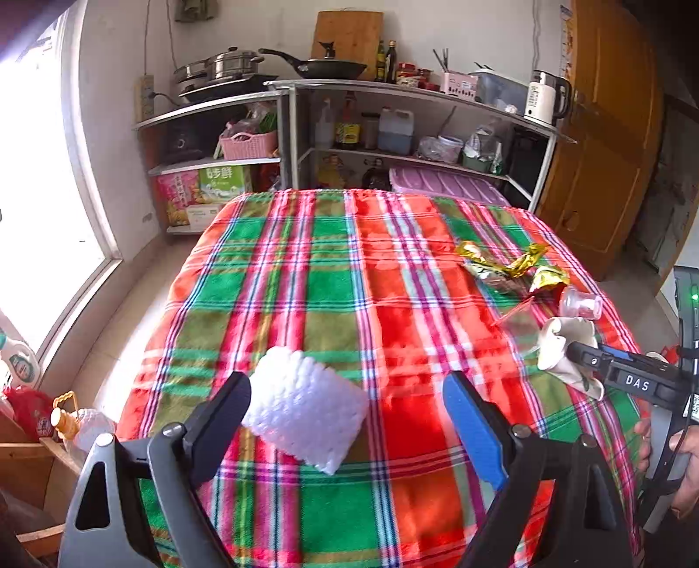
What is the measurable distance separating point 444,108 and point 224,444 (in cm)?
146.2

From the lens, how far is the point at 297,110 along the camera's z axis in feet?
2.570

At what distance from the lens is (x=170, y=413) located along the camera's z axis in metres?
0.147

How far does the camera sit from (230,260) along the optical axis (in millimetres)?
273

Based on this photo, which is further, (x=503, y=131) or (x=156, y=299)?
(x=503, y=131)

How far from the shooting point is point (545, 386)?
17.5 cm

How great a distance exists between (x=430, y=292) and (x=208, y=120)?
1.158 m

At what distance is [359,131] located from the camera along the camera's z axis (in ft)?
3.404

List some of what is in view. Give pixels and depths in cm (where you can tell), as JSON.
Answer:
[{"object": "plaid tablecloth", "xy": [332, 280], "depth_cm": 25.6}, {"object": "white foam net", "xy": [306, 417]}]

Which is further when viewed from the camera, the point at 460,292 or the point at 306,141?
the point at 306,141

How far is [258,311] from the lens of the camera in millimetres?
222

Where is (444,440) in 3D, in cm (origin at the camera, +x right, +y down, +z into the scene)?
(6.4, 9.1, 15.0)

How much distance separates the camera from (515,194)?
103.6 cm

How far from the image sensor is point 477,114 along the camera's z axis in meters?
0.979

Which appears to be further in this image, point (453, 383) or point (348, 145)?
point (348, 145)

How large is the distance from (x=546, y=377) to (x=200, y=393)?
279 millimetres

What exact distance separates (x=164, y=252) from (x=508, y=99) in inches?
69.16

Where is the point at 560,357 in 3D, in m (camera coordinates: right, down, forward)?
(0.179, 0.048, 0.168)
